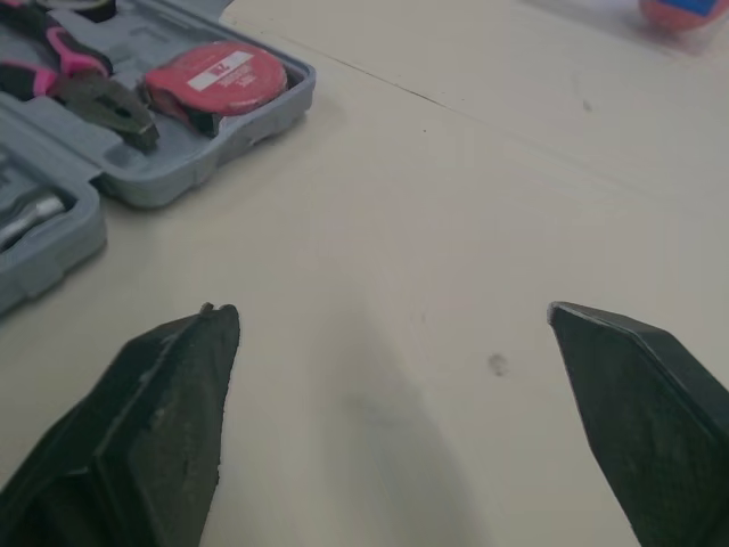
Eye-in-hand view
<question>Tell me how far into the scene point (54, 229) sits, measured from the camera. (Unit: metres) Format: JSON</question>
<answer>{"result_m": 0.162}</answer>
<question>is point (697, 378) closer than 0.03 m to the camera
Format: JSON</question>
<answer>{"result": false}</answer>
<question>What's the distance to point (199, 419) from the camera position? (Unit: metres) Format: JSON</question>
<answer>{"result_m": 0.071}</answer>
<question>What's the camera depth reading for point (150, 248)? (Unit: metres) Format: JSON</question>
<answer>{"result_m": 0.188}</answer>
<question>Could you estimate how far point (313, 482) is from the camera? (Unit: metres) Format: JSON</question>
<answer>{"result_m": 0.138}</answer>
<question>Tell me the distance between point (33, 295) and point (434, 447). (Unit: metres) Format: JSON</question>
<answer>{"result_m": 0.150}</answer>
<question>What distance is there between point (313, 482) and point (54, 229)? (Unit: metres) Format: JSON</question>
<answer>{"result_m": 0.129}</answer>
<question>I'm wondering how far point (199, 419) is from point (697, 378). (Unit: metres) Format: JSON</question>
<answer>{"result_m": 0.074}</answer>
